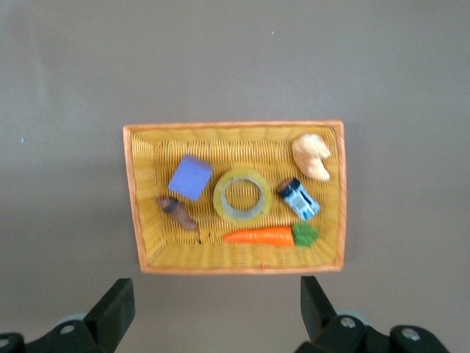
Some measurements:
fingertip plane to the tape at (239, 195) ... 0.415 meters
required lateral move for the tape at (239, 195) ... right
